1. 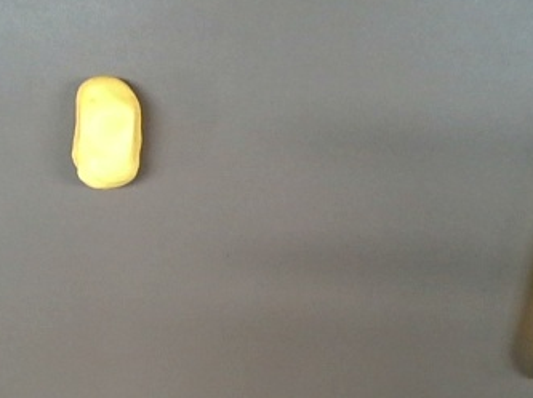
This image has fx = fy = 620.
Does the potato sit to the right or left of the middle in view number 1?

left

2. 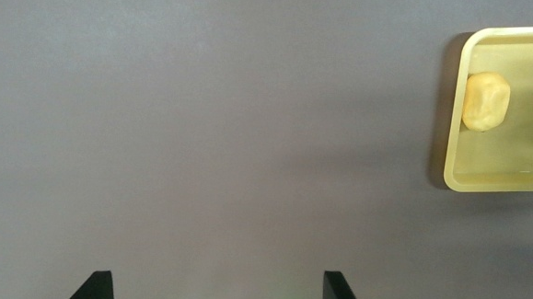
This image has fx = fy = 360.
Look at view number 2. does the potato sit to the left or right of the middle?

right

